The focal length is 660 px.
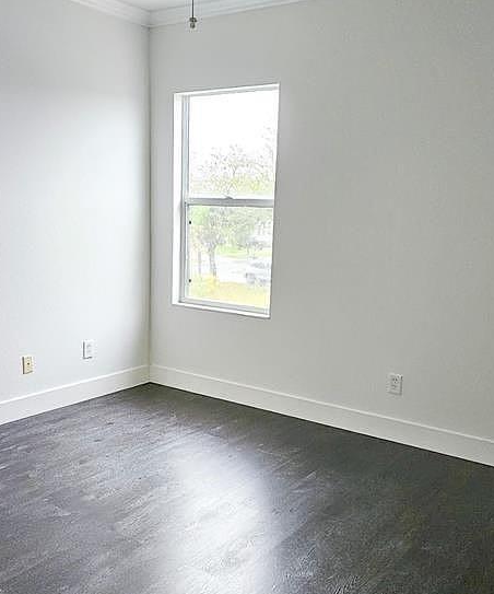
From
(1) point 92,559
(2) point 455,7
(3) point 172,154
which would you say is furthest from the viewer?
(3) point 172,154

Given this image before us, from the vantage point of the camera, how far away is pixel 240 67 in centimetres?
413

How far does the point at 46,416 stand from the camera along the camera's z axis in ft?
13.2

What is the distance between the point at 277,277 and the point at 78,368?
4.73ft

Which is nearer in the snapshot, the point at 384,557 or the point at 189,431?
the point at 384,557

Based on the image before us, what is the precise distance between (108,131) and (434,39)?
2083mm

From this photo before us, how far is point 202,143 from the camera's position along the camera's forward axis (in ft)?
14.9

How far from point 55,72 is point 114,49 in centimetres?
53

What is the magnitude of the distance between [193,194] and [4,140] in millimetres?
1339

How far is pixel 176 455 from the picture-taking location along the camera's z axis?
136 inches

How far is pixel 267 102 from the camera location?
13.7ft

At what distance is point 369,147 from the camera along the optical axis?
368cm

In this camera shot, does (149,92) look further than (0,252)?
Yes

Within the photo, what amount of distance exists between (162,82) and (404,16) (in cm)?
174

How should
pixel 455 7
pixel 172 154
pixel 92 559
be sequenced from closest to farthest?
1. pixel 92 559
2. pixel 455 7
3. pixel 172 154

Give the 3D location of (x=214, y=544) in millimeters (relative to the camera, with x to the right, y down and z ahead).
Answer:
(-128, 983, 2564)

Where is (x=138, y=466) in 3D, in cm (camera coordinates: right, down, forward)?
(-55, 86, 329)

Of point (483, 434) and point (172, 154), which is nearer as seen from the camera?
point (483, 434)

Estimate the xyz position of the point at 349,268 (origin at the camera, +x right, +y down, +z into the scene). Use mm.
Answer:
(594, -163, 3816)

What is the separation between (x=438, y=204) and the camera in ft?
11.4

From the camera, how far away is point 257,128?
4236mm

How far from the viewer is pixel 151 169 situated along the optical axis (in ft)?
15.3

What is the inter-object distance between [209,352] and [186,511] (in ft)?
5.85
